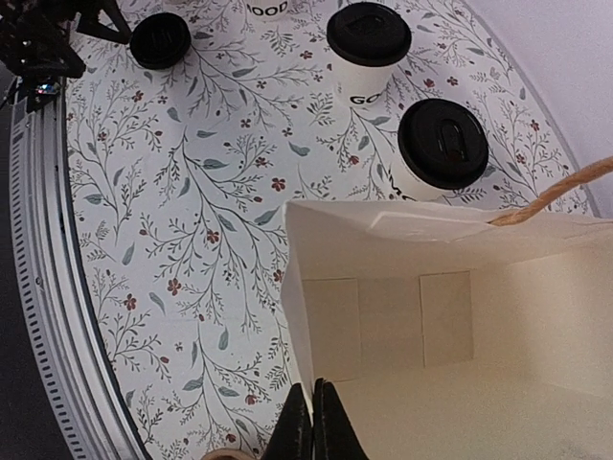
[request] Estimate how far from the lens pixel (549, 143) is.
Options: 39 cm | 78 cm | 19 cm
[reply] 39 cm
[request] From the camera, how far is pixel (201, 370)?
Options: 17 cm | 33 cm
[reply] 33 cm
[request] Depth reading at pixel (178, 342)?
Options: 34 cm | 53 cm
[reply] 34 cm
[request] Is it more than 30 cm from the camera to pixel (173, 92)?
Options: No | Yes
[reply] Yes
[request] Pixel (135, 233) — depth?
Options: 36 cm | 59 cm
[reply] 36 cm
[request] From the camera, how far is pixel (580, 112)?
Options: 35 cm | 69 cm | 18 cm | 135 cm
[reply] 35 cm
[request] Give an estimate of the distance between pixel (178, 342) and pixel (135, 233).
Options: 14 cm | 9 cm
[reply] 14 cm
[request] How far back from the lens is pixel (198, 107)?
Options: 10 cm | 79 cm | 40 cm | 20 cm
[reply] 40 cm
